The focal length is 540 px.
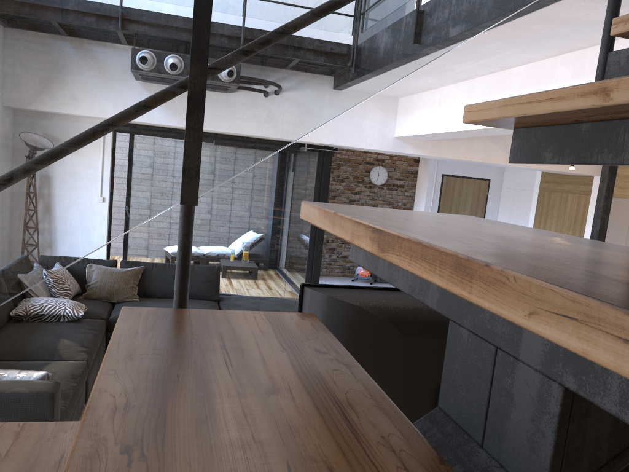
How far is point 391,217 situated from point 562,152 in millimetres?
300

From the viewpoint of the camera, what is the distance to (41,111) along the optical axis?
82 cm

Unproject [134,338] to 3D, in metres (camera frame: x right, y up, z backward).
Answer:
(-0.23, -0.12, -0.69)

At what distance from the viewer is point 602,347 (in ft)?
0.84

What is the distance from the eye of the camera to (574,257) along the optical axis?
44cm

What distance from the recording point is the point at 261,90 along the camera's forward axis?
0.89 meters

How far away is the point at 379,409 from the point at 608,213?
5.64 m

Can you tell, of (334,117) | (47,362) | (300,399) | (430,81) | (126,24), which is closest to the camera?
(300,399)

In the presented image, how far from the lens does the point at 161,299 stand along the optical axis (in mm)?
5195

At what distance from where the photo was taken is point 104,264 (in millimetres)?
5160

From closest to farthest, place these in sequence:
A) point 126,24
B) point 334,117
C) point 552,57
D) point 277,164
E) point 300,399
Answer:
point 300,399 < point 126,24 < point 334,117 < point 552,57 < point 277,164

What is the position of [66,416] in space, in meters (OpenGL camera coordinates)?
(-1.30, -0.90, -2.86)

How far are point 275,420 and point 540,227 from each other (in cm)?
865

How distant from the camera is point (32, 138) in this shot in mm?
822

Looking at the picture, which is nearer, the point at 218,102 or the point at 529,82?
the point at 218,102

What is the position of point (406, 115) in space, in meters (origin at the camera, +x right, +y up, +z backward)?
(1.03, 1.45, -6.14)

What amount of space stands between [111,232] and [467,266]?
2.15ft

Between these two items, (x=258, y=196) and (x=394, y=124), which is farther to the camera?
(x=258, y=196)

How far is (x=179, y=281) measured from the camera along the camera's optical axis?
37.1 inches

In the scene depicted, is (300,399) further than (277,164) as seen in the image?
No

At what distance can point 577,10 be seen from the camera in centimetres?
279

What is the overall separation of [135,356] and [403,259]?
35cm

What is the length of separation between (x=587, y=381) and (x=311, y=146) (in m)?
6.50
